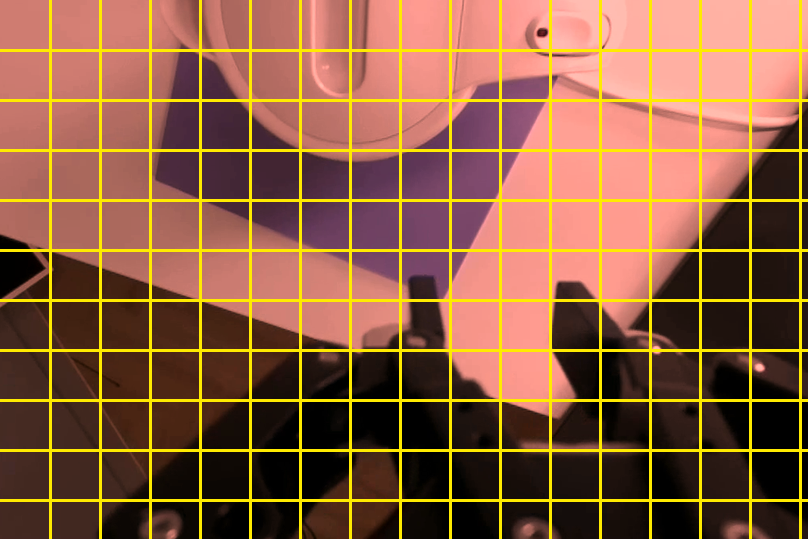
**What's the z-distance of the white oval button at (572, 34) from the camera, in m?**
0.242 m

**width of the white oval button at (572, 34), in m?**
0.017 m

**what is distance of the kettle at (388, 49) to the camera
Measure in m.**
0.242 m

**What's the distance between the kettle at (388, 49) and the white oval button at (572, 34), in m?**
0.076 m

